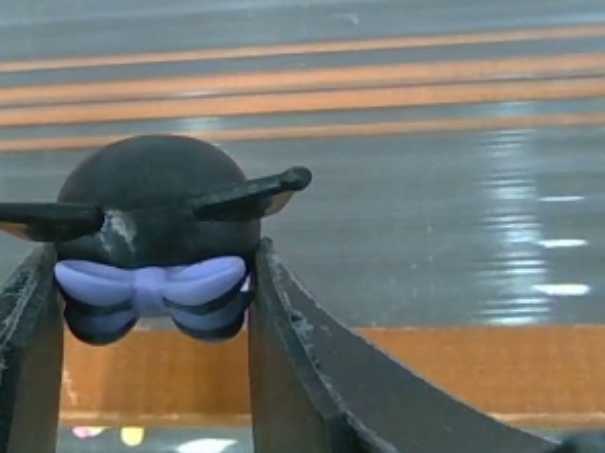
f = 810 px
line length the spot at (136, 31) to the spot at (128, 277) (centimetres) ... 19
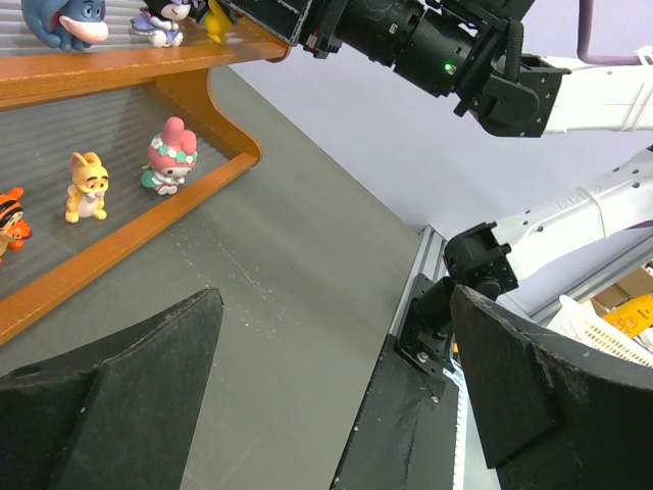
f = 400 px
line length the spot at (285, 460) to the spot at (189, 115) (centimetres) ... 44
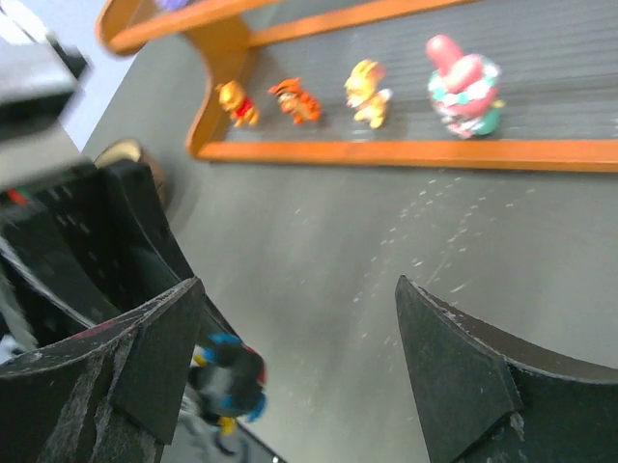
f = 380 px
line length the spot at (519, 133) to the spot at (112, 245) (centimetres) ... 29
